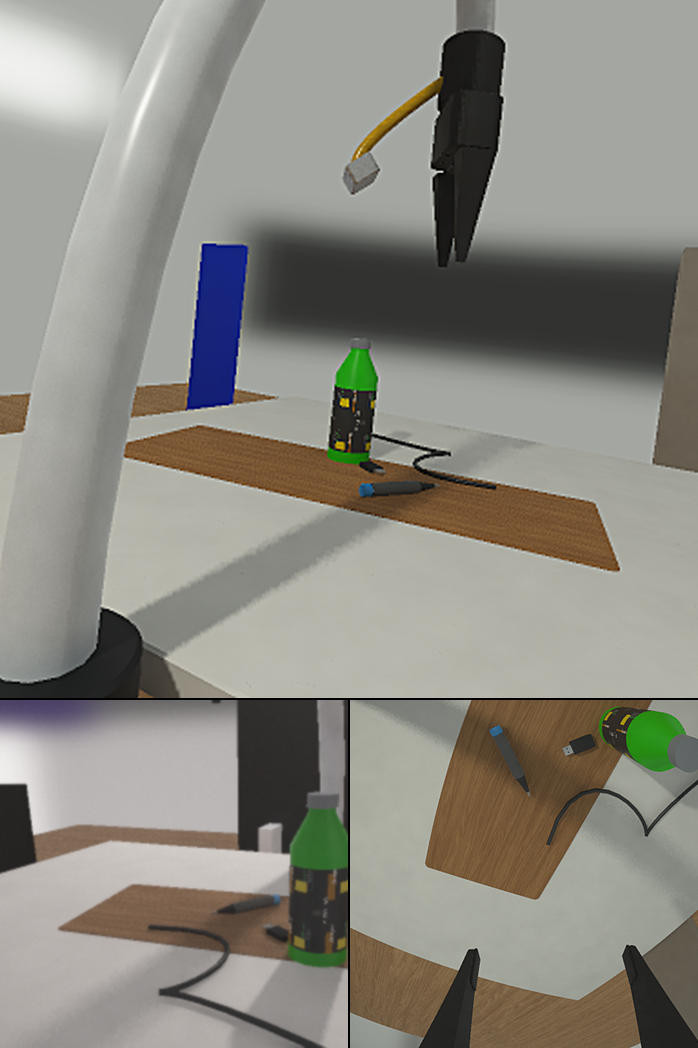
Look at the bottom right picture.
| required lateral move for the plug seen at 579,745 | Right |
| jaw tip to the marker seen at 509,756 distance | 26.6cm |
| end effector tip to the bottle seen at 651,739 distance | 19.1cm |
